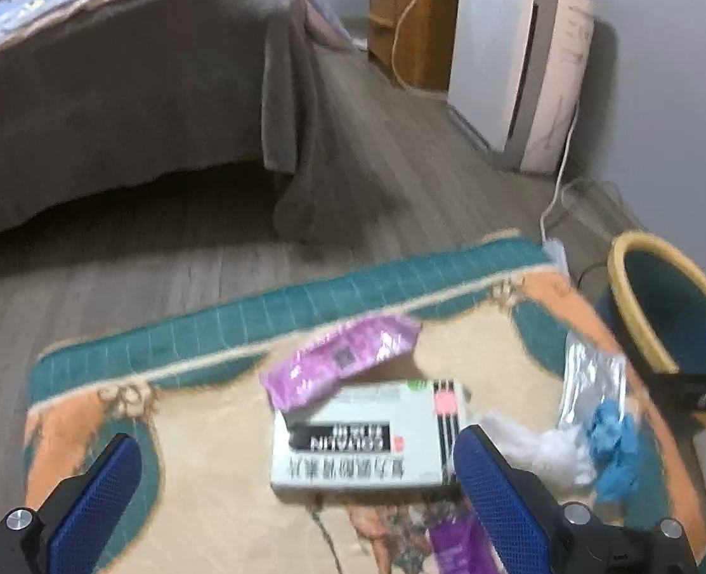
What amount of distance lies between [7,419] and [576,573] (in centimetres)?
70.7

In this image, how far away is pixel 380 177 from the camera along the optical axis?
0.90 metres

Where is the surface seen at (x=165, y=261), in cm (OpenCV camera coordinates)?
(-34.3, -5.3, 66.4)

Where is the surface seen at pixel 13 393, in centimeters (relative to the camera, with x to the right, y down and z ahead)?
(-55.2, 16.3, 44.3)

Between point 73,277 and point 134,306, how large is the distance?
0.19 meters

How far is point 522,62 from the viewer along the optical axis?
2.553 ft

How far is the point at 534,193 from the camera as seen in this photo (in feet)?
3.07

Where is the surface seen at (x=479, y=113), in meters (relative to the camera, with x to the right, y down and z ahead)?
(0.379, -0.506, 1.018)

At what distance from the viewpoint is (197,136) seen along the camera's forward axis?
1.908ft

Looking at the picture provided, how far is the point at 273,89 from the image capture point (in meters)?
0.53

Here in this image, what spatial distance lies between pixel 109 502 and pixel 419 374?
235mm

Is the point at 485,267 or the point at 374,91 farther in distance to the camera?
the point at 374,91

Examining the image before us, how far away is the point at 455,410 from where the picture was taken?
0.24 m

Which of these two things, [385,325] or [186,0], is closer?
[385,325]

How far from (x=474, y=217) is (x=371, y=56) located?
4.225 ft

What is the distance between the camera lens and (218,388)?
256 millimetres

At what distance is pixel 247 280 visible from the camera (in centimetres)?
64.5

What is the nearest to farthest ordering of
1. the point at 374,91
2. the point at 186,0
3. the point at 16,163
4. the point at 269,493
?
the point at 269,493, the point at 186,0, the point at 16,163, the point at 374,91

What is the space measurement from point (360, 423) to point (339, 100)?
1271 millimetres

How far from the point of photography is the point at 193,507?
0.20 metres

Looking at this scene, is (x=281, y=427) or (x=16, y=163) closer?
(x=281, y=427)

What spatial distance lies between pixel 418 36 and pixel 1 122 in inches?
53.55

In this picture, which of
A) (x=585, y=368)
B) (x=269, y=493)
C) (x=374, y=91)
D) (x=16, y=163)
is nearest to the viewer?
(x=269, y=493)
